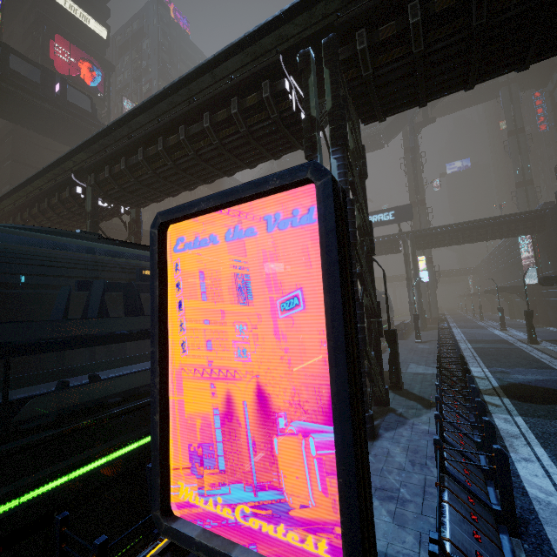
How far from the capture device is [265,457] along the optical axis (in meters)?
5.60

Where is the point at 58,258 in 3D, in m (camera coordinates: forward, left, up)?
(24.88, 19.63, 1.75)

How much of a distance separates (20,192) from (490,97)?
72464 millimetres

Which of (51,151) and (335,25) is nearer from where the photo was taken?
(335,25)

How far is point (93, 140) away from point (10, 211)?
12.1 m

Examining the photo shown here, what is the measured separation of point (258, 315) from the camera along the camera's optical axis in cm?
951

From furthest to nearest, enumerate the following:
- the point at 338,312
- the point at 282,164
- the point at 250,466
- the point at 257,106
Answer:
the point at 282,164, the point at 257,106, the point at 250,466, the point at 338,312

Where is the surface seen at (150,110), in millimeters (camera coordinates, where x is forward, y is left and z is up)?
(11555, 5326, 6951)

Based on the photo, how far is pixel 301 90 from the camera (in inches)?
431

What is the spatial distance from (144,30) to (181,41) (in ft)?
27.4

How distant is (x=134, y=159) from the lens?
12945 millimetres

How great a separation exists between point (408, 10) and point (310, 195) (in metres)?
7.97

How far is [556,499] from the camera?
194 inches

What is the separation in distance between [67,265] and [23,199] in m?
7.67

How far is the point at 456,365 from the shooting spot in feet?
45.2

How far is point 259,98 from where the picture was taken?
31.2ft

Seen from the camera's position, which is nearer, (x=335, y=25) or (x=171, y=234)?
(x=171, y=234)

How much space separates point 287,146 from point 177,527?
39.0ft

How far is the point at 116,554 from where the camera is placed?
170 inches

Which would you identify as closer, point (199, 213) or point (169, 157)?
point (199, 213)

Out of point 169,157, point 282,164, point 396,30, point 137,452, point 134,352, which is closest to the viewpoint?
point 137,452

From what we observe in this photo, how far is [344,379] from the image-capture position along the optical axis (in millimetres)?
2178

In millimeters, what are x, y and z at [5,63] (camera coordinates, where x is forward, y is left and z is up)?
(23453, 22977, 18140)
